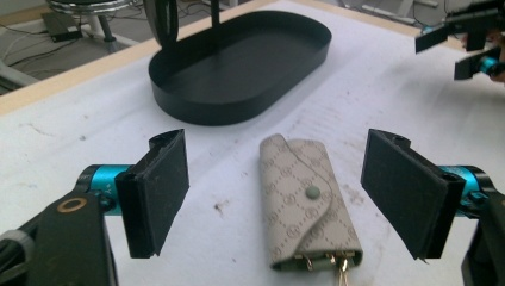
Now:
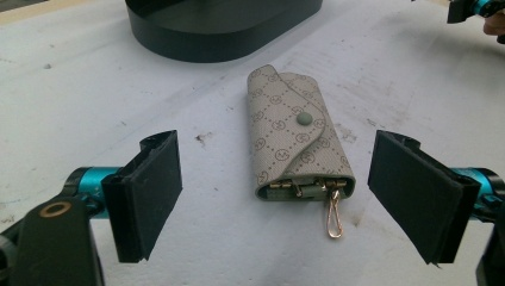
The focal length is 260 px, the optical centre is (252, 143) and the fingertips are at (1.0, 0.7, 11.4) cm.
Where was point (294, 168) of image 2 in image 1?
[304, 244]
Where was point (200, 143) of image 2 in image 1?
[218, 212]
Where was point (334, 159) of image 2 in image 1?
[341, 231]
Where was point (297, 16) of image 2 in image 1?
[304, 71]
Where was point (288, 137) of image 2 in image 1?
[299, 212]
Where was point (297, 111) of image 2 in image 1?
[305, 184]
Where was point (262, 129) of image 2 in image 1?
[274, 203]
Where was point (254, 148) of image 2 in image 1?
[267, 221]
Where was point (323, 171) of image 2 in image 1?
[331, 246]
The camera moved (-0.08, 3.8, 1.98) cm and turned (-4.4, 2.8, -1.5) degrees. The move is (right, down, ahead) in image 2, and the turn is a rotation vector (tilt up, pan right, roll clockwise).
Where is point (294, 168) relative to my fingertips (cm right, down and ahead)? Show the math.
Same point in image 1: (304, 244)
Lens distortion: small
With the camera's turn undone = (304, 244) rotated by (4.4, -2.8, 1.5) degrees = (287, 222)
Parallax in y = 222 - 168 = 54 px
Pixels from centre = 222 - 143 = 79 px
Depth = (focal length × move down - pixels from centre × move ahead) / parallax = (260 × 3.8 - 79 × 1.98) / 54 = (988 - 156.42) / 54 = 831.58 / 54 = 15.4 cm
Right of the camera = (x - centre x) × depth / focal length = (294 - 252) × 15.4 / 260 = 2.5 cm
Down from the camera = (y - centre y) × depth / focal length = (168 - 143) × 15.4 / 260 = 1.5 cm
Offset = (right, down, depth) - fingertips = (2.5, 1.5, 15.4) - (1.0, 0.7, 11.4) = (1.5, 0.8, 4.0) cm
Between the fingers? no
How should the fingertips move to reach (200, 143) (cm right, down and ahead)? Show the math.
Same point in image 1: (218, 212)
Lens distortion: small
With the camera's turn undone = (218, 212) rotated by (4.4, -2.8, 1.5) degrees = (204, 190)
Parallax in y = 190 - 143 = 47 px
Pixels from centre = 190 - 143 = 47 px
Depth = (focal length × move down - pixels from centre × move ahead) / parallax = (260 × 3.8 - 47 × 1.98) / 47 = (988 - 93.06) / 47 = 894.94 / 47 = 19.0 cm
Right of the camera = (x - centre x) × depth / focal length = (200 - 252) × 19.0 / 260 = -3.8 cm
Down from the camera = (y - centre y) × depth / focal length = (143 - 143) × 19.0 / 260 = 0.0 cm
Offset = (right, down, depth) - fingertips = (-3.8, 0.0, 19.0) - (1.0, 0.7, 11.4) = (-4.8, -0.7, 7.6) cm
Between the fingers? no
